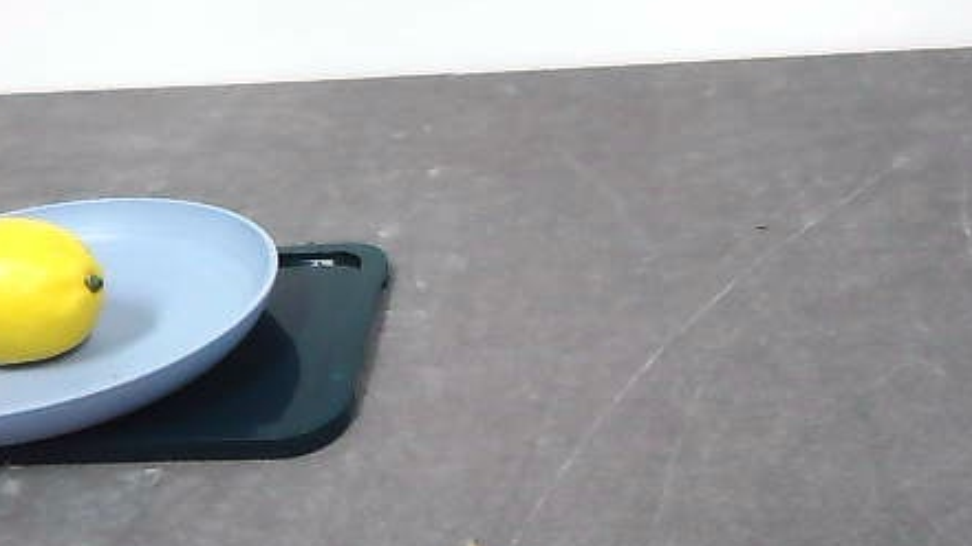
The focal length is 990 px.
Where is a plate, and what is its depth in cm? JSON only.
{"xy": [192, 267], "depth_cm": 45.9}
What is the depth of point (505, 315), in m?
0.435
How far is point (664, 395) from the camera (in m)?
0.376
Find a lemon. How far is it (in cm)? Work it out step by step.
Location: (5, 289)
Opposite edges: (6, 216), (6, 364)
Size in the image = 364 − 216 = 148 px
Actual size ≈ 5.8 cm
Distance = focal length × actual size / size in the image = 990 × 5.8 / 148 = 38.8 cm
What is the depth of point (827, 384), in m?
0.374
